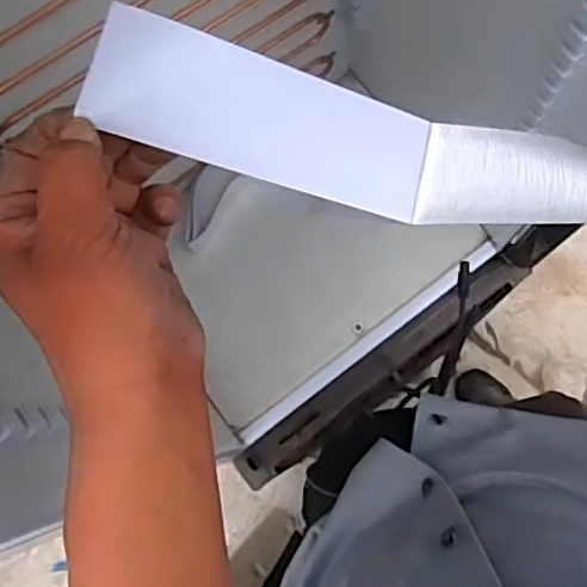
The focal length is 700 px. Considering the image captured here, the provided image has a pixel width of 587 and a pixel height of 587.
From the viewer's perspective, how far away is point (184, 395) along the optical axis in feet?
1.031

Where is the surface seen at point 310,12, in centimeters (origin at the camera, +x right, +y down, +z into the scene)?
(2.7, -40.6, 97.5)

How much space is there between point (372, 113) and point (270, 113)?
0.057m

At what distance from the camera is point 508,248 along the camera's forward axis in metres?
1.163

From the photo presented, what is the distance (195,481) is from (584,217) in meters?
0.279

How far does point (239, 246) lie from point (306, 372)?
233 mm

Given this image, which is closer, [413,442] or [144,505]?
[144,505]

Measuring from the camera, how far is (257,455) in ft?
3.780

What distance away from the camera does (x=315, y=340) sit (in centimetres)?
115.5

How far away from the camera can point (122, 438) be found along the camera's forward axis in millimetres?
298

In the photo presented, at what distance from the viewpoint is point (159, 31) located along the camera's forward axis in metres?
0.318

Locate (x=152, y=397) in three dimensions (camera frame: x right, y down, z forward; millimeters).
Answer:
(-56, 41, 297)

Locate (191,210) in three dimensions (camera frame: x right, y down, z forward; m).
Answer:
(-0.161, -0.140, 1.155)

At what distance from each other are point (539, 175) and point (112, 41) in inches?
9.91

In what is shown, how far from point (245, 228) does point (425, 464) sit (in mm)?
750

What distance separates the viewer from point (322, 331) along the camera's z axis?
1154mm

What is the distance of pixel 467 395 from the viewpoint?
1430 mm

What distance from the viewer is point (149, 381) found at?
29.4cm

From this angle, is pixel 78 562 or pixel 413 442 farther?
pixel 413 442
